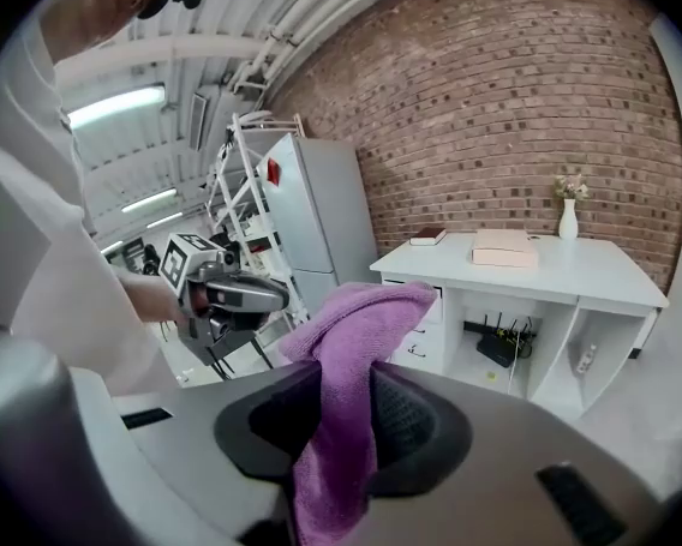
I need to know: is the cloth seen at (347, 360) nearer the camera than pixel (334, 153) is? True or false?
True
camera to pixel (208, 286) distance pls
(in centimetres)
20.1 cm
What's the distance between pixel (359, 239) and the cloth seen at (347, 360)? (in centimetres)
123.3 cm
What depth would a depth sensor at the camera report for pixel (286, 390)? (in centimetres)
7.3 cm
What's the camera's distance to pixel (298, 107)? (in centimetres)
121.5 cm
